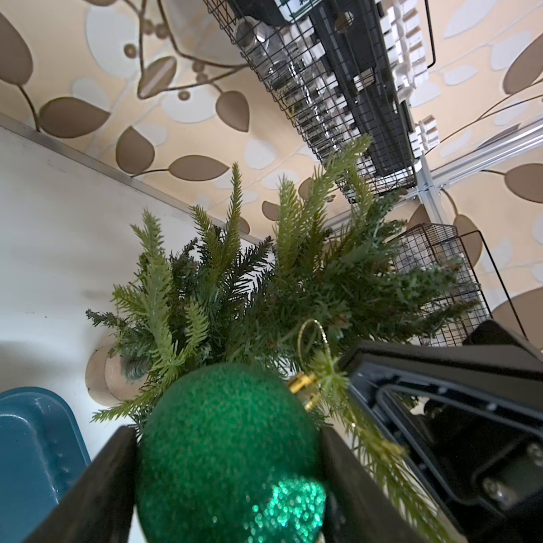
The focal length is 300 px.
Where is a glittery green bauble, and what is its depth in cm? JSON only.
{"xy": [229, 485], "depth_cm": 6.9}
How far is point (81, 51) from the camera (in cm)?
37.1
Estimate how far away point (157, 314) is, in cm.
17.6
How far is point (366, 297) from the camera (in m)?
0.182
